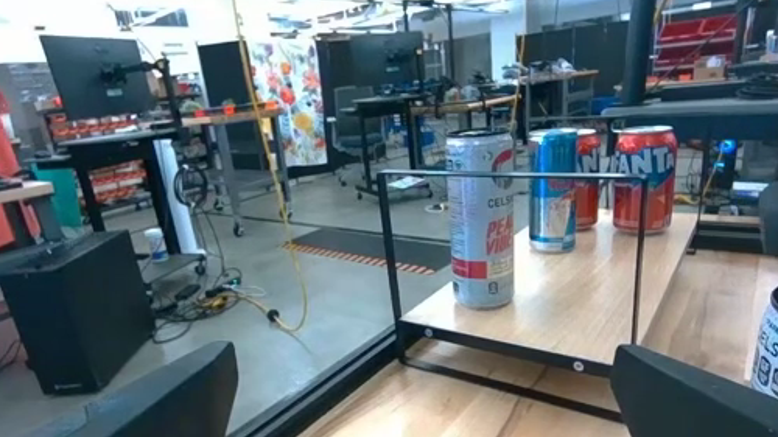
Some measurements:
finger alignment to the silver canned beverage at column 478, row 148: Right: 0.068 metres, up: 0.014 metres
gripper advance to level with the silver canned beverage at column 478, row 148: 0.327 metres
